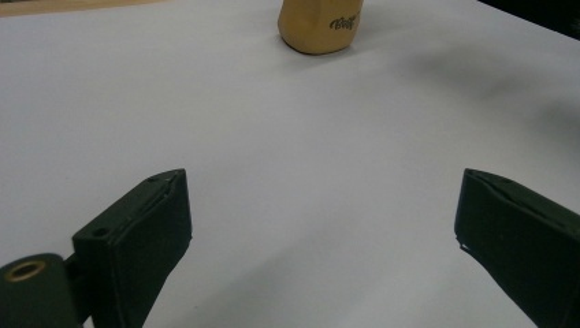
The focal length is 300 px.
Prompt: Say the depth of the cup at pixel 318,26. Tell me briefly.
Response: Measured from the camera, the cup at pixel 318,26 is 28.3 cm away.

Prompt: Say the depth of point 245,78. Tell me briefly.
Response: Measured from the camera, point 245,78 is 26.2 cm away.

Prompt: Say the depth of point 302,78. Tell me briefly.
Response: Measured from the camera, point 302,78 is 27.4 cm away.

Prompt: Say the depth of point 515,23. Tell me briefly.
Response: Measured from the camera, point 515,23 is 46.7 cm away.

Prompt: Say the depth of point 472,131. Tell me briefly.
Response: Measured from the camera, point 472,131 is 25.1 cm away.

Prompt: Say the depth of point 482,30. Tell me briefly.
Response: Measured from the camera, point 482,30 is 42.5 cm away.

